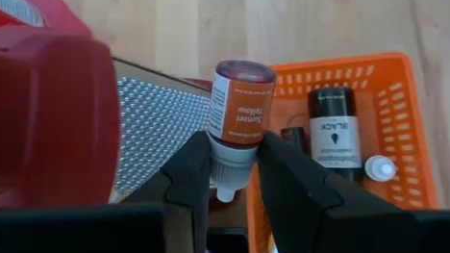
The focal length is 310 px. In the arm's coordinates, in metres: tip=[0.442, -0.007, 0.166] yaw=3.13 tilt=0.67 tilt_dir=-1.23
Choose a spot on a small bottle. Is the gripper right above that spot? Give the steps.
Small bottle: pixel (243, 85)
Going straight down, the gripper lands at: (233, 142)
Offset right in the picture ~ 0.008 m
Offset up in the picture ~ 0.013 m
Picture right, in the arm's axes = (cos(yaw), sin(yaw)) = (cos(3.13), sin(3.13)) = (-1.000, 0.012)
Picture up, in the arm's axes = (-sin(yaw), cos(yaw)) = (-0.012, -1.000)
Move = offset right * picture right + offset up * picture up = 0.008 * (-1.000, 0.012) + 0.013 * (-0.012, -1.000) = (-0.008, -0.013) m
New position = tip + move = (0.442, -0.007) + (-0.008, -0.013) = (0.434, -0.020) m
Distance to move = sqrt((-0.008)**2 + (-0.013)**2) = 0.015 m
Lined up (within 0.02 m)? 0.015 < 0.02, so yes
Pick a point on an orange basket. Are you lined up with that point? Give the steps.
Orange basket: pixel (378, 74)
Going straight down, the gripper lands at: (233, 142)
Offset right in the picture ~ 0.084 m
Offset up in the picture ~ 0.059 m
Picture right, in the arm's axes = (cos(yaw), sin(yaw)) = (cos(3.13), sin(3.13)) = (-1.000, 0.012)
Picture up, in the arm's axes = (-sin(yaw), cos(yaw)) = (-0.012, -1.000)
Move = offset right * picture right + offset up * picture up = 0.084 * (-1.000, 0.012) + 0.059 * (-0.012, -1.000) = (-0.085, -0.058) m
New position = tip + move = (0.442, -0.007) + (-0.085, -0.058) = (0.357, -0.065) m
Distance to move = sqrt((-0.085)**2 + (-0.058)**2) = 0.103 m
Lined up (within 0.02 m)? 0.103 >= 0.02, so no
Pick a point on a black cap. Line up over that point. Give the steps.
Black cap: pixel (331, 99)
Going straight down, the gripper lands at: (233, 142)
Offset right in the picture ~ 0.050 m
Offset up in the picture ~ 0.043 m
Picture right, in the arm's axes = (cos(yaw), sin(yaw)) = (cos(3.13), sin(3.13)) = (-1.000, 0.012)
Picture up, in the arm's axes = (-sin(yaw), cos(yaw)) = (-0.012, -1.000)
Move = offset right * picture right + offset up * picture up = 0.050 * (-1.000, 0.012) + 0.043 * (-0.012, -1.000) = (-0.051, -0.042) m
New position = tip + move = (0.442, -0.007) + (-0.051, -0.042) = (0.391, -0.049) m
Distance to move = sqrt((-0.051)**2 + (-0.042)**2) = 0.066 m
Lined up before moving (within 0.02 m)? 0.066 >= 0.02, so no
